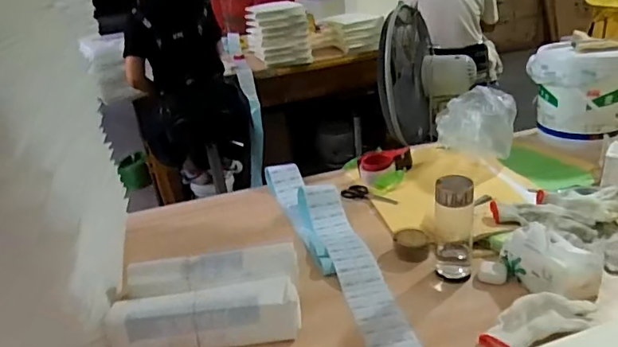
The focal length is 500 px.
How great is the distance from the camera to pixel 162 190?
274.3 cm

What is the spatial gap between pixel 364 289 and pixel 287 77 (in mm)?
2012

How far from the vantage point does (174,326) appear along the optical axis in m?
0.78

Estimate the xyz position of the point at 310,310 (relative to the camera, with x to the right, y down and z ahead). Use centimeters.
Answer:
(0.2, 23.9, 86.9)

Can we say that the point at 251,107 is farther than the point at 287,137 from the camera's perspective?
No

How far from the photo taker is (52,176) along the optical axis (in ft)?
2.38

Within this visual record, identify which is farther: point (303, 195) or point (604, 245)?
point (303, 195)

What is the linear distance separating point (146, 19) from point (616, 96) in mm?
1614

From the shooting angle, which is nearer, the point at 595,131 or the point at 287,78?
the point at 595,131

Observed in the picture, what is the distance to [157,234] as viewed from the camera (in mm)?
1130

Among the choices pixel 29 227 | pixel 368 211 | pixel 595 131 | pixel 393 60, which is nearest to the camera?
pixel 29 227

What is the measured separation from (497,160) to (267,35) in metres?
1.62

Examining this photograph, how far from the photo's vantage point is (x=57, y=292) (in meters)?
0.78

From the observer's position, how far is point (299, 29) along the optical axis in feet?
8.48

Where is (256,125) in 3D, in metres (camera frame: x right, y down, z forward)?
(-0.266, -0.242, 2.510)

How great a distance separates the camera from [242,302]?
79.8 cm

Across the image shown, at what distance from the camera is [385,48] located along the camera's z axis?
1366 mm

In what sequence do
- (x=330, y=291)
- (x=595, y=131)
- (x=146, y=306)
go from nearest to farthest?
(x=146, y=306)
(x=330, y=291)
(x=595, y=131)

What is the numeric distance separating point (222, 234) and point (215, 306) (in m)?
0.41

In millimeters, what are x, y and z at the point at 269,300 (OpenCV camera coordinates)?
(-63, 202, 794)

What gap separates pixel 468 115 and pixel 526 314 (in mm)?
592

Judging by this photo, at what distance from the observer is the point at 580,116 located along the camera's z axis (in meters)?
1.28

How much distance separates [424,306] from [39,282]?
2.024ft
